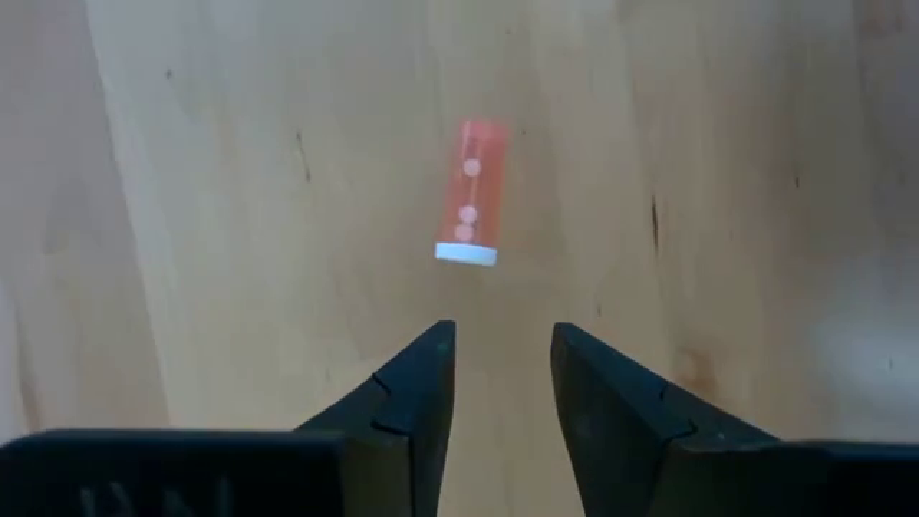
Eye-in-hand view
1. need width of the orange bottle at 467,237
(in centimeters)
Somewhere near 2.4 cm.
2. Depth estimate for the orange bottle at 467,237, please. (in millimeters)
It's about 216 mm away.
